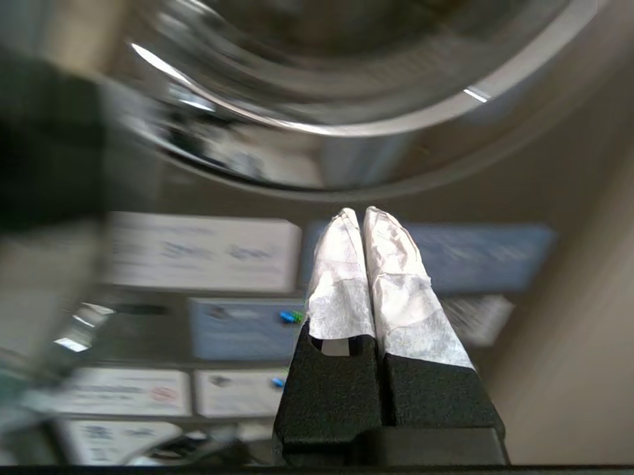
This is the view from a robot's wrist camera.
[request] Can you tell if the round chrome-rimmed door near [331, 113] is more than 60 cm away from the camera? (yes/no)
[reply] no
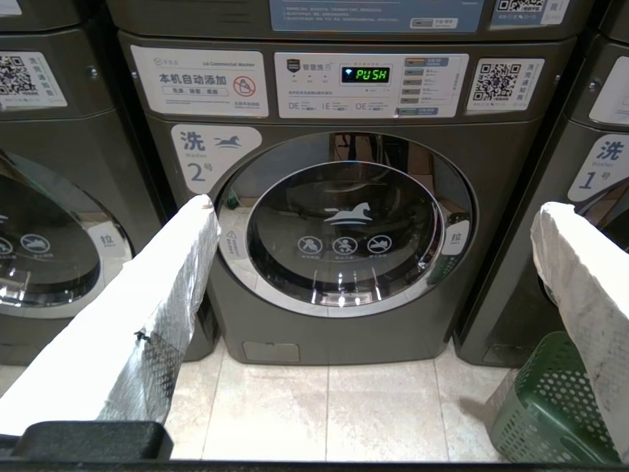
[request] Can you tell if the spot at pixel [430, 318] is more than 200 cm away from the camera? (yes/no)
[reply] no
